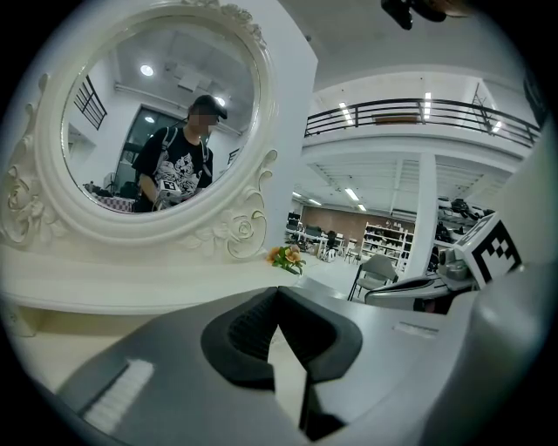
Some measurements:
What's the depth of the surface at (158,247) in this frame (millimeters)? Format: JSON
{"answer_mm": 192}
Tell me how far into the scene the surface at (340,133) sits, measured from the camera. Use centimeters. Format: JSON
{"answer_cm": 212.6}
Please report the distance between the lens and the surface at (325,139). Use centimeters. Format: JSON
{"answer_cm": 233.8}
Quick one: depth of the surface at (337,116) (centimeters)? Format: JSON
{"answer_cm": 232.3}
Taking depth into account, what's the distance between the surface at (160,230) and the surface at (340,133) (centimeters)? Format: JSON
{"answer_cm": 294.3}
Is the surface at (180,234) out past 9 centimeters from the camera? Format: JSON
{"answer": true}
